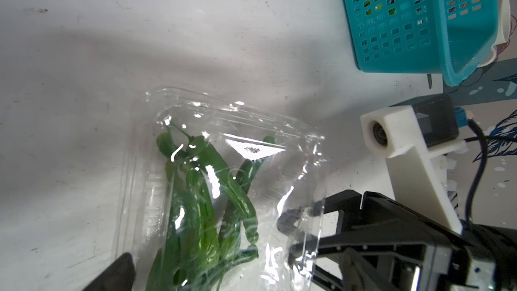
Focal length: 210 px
Please say if the container at [422, 15] is on the left or right of the tool. right
Going 400 mm along the direction the fingers point: short of the container at [422, 15] still? nope
My hand camera: how far up or down to the container at [422, 15] from my aim? 105 mm up
